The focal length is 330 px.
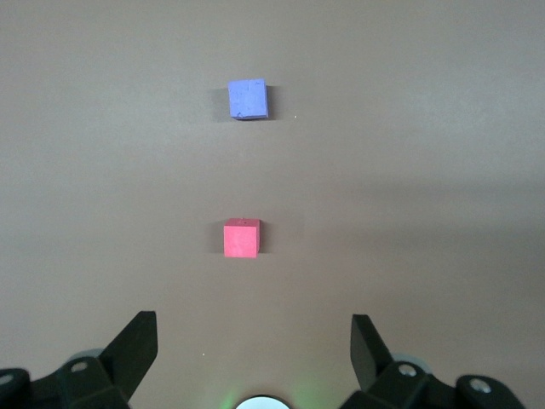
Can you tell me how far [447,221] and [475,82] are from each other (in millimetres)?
257

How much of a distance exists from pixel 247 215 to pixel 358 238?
0.224 metres

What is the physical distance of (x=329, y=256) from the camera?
65.8 cm

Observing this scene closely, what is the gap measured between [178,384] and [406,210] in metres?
0.616

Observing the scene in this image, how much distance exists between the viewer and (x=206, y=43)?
592mm

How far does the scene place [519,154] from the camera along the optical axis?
606 mm

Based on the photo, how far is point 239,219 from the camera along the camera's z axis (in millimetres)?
645

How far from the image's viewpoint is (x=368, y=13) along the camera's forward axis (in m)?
0.572

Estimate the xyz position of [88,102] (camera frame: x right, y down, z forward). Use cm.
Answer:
(-35.5, -20.0, 62.1)

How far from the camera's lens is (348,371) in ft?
2.314

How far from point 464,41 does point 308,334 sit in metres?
0.628

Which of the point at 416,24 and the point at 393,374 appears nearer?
the point at 393,374

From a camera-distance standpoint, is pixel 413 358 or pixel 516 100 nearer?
pixel 516 100

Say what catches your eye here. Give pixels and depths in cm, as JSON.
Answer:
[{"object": "red-pink cube", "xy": [241, 238], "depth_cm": 59.9}, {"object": "purple-blue cube", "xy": [248, 99], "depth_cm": 55.2}]

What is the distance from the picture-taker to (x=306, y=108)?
607 mm

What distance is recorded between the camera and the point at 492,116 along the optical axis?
0.596 m

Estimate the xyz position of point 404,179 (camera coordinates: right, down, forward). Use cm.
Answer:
(24.4, -5.5, 62.4)
